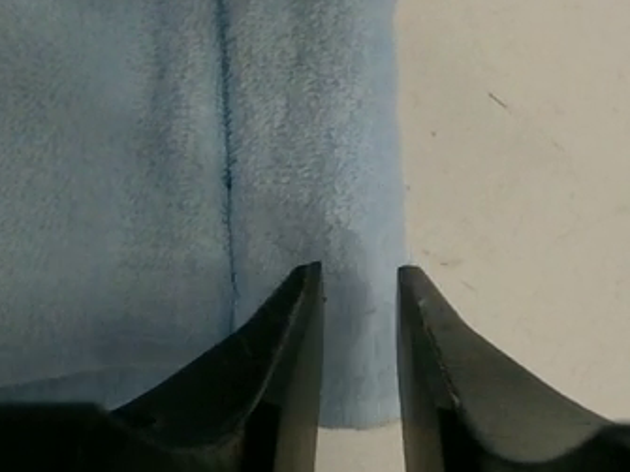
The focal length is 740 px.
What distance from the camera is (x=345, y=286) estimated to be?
19.0cm

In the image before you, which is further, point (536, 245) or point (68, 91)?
point (536, 245)

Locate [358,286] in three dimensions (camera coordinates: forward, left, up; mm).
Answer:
(192, -11, -13)

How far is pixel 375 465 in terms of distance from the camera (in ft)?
0.740

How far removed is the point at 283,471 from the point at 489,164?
0.541ft

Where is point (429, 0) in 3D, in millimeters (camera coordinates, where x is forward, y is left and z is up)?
(228, -36, 74)

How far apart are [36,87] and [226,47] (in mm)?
45

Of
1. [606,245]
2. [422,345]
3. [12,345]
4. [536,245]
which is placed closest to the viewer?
[422,345]

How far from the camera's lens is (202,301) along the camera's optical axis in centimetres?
18.4

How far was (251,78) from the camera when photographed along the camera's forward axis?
7.13 inches

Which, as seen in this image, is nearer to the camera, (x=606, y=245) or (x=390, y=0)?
(x=390, y=0)

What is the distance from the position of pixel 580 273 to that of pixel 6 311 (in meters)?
0.200

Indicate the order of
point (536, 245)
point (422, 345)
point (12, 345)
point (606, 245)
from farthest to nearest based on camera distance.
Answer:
point (606, 245)
point (536, 245)
point (12, 345)
point (422, 345)

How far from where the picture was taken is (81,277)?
0.559ft

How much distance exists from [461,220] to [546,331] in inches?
2.35

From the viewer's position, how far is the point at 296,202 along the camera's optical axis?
0.185 meters

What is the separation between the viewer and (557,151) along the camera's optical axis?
0.869ft

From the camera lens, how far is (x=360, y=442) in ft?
0.727

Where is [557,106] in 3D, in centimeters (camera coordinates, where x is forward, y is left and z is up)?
(26.4, -8.9, 4.7)

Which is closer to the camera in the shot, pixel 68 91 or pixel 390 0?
pixel 68 91

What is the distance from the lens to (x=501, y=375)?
0.296ft

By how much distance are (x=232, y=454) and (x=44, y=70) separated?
122 millimetres

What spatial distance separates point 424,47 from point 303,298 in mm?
124
